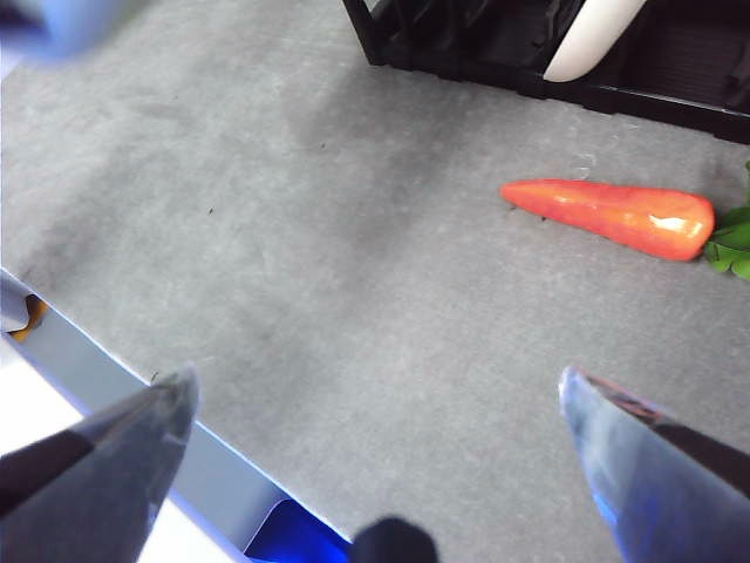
Euclidean distance to the orange-red carrot at 668,223 from fingertips ... 25.8cm.
